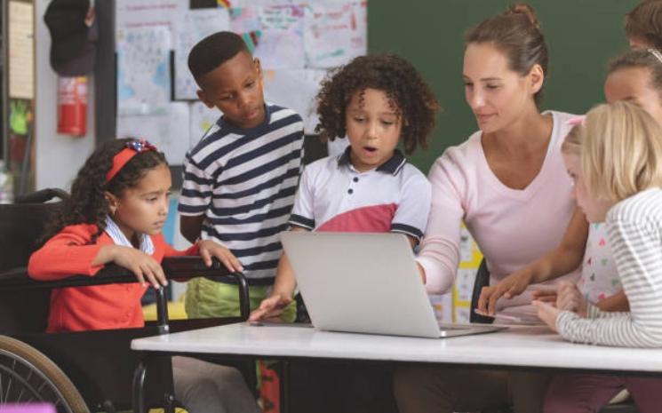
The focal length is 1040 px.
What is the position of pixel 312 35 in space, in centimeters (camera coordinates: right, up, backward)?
(-7, 63, -382)

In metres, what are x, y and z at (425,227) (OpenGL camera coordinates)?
(0.21, -0.05, -2.34)

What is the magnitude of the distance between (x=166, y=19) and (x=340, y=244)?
2.50 m

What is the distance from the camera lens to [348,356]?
164cm

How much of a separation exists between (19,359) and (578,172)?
43.3 inches

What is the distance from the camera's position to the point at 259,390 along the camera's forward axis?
2.80m

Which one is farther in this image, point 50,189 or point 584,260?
point 50,189

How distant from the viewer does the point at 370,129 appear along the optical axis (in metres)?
2.34

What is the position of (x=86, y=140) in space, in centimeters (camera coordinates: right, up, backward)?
(-98, 26, -419)

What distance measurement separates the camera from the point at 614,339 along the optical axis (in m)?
1.62

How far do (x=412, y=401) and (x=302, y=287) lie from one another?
305 millimetres

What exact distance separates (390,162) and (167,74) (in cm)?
189

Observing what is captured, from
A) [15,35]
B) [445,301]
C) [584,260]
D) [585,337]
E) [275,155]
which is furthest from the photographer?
[15,35]

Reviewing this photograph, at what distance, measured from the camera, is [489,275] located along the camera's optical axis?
244cm

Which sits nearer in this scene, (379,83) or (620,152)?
(620,152)

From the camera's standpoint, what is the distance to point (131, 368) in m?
2.11

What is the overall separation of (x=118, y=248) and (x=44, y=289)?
0.38 m

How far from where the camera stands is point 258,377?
8.72 feet

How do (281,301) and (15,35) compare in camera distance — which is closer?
(281,301)

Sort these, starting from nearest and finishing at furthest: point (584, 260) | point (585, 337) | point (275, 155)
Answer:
point (585, 337), point (584, 260), point (275, 155)

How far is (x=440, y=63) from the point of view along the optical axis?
3.60 m

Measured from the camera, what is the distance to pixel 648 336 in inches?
62.5

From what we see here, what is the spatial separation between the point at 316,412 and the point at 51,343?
0.56 meters
